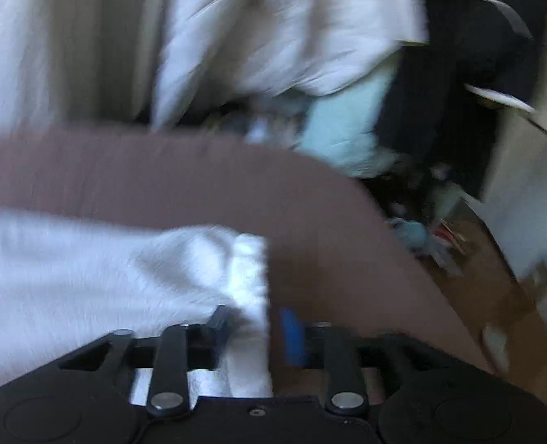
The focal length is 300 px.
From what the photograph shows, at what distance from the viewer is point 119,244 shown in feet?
0.54

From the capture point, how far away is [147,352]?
3.14 inches

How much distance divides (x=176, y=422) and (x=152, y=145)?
280 millimetres

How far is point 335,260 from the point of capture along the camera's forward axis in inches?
9.00

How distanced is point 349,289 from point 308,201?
0.10 metres

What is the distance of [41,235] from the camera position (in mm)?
156

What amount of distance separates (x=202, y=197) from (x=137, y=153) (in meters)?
0.09

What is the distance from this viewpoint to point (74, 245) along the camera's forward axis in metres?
0.16

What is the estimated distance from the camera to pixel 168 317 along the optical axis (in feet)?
0.46

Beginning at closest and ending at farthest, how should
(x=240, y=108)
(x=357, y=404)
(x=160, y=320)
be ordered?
(x=357, y=404)
(x=160, y=320)
(x=240, y=108)

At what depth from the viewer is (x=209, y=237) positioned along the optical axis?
0.17 meters

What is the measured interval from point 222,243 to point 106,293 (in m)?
0.07

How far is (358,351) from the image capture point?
8.0cm

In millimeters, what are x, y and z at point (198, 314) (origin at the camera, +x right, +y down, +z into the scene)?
(-36, 44, 140)

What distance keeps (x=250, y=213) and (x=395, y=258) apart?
5.26 inches

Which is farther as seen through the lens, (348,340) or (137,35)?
(137,35)

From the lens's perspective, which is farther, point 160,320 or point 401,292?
point 401,292

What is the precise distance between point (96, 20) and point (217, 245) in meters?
0.54

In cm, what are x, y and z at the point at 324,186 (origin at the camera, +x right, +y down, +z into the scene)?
(5.3, -3.7, 31.7)

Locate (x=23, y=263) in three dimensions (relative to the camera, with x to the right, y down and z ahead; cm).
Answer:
(-14.9, 2.1, 13.8)

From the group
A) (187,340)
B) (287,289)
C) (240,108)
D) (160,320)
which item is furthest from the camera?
(240,108)

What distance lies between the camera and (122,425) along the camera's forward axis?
0.143 feet

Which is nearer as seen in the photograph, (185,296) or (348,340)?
(348,340)
